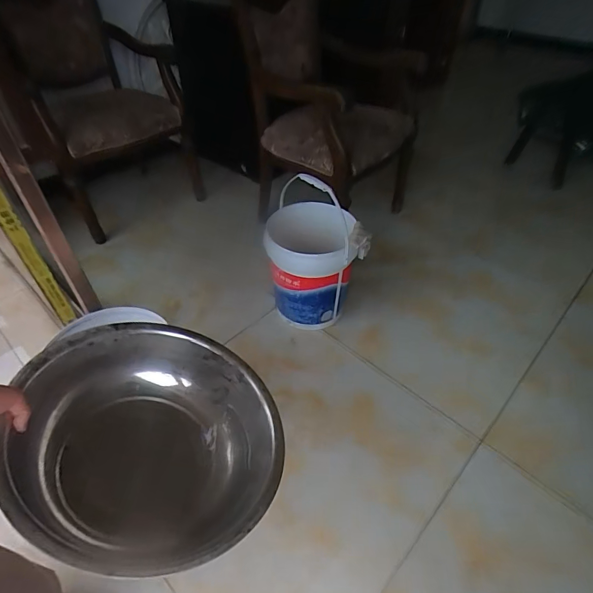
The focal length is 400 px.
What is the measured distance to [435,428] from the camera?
1117 millimetres

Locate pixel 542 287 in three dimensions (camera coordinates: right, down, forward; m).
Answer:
(1.027, -0.039, 1.652)

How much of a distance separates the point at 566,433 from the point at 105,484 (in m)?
1.145

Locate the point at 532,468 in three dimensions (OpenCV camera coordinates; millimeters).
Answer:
(619, 451, 1039)

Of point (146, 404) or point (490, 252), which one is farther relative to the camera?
point (490, 252)

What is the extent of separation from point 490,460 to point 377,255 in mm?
936

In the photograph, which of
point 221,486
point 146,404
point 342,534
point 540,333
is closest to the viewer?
point 221,486

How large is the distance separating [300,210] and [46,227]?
764mm

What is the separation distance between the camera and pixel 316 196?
1.318 m

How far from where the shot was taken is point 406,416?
1.142m

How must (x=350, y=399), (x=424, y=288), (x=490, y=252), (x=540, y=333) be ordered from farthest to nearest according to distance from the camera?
(x=490, y=252) > (x=424, y=288) > (x=540, y=333) > (x=350, y=399)

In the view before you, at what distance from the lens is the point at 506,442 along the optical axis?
3.561 feet

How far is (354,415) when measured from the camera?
3.789 ft

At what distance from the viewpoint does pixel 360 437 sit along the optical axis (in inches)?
43.88

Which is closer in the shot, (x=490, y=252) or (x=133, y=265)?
(x=133, y=265)

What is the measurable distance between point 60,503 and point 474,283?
1.563m

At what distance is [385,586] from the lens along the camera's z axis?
87.3 centimetres

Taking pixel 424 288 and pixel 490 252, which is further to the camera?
pixel 490 252

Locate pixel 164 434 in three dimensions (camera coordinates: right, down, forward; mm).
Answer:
(-235, 245, 705)

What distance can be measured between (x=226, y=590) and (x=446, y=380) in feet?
2.648

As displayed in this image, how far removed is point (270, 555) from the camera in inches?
36.50

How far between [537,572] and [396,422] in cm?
43.9

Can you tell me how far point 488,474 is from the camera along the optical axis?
103.1cm
